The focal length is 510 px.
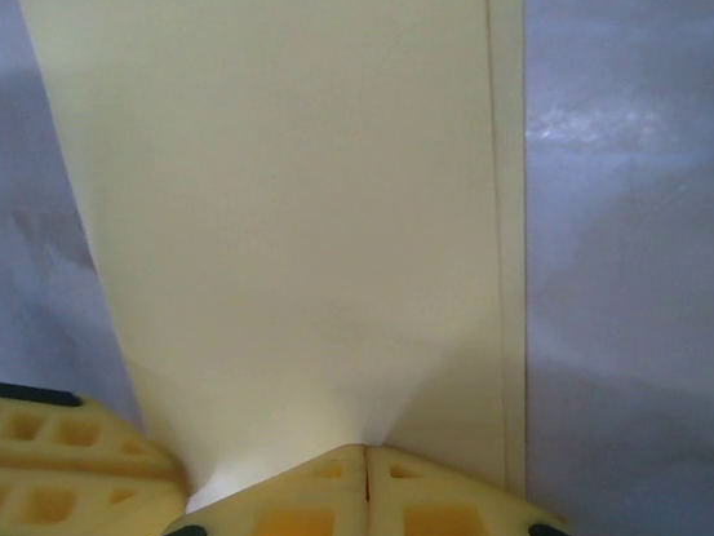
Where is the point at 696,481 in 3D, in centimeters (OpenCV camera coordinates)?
(4.1, 2.6, 6.0)

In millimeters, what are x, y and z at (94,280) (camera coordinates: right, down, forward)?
(-68, 3, 132)

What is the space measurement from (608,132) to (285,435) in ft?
0.27

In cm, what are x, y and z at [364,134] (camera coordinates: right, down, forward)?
(0.1, -1.9, 7.2)

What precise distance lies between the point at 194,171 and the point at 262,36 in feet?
0.10

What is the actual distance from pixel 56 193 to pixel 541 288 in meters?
0.12

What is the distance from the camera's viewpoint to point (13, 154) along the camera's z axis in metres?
0.14

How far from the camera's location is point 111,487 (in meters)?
0.11

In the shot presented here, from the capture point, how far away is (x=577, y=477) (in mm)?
69

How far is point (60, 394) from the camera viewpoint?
136 millimetres

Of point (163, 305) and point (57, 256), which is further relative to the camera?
point (57, 256)

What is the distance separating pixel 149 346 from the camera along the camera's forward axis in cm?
12.5

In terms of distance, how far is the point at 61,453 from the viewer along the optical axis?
0.383 feet

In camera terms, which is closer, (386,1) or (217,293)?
(386,1)

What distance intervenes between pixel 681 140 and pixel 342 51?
4.3 centimetres

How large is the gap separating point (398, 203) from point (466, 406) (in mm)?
32

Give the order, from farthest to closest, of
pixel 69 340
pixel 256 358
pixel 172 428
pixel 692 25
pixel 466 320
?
1. pixel 69 340
2. pixel 172 428
3. pixel 256 358
4. pixel 466 320
5. pixel 692 25

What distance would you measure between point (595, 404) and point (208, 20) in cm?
8.1

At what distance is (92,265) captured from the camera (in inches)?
5.10

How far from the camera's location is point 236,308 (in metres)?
0.10

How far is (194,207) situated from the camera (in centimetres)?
9.8

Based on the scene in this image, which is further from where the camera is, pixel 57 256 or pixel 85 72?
pixel 57 256

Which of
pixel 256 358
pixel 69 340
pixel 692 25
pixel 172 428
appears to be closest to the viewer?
pixel 692 25
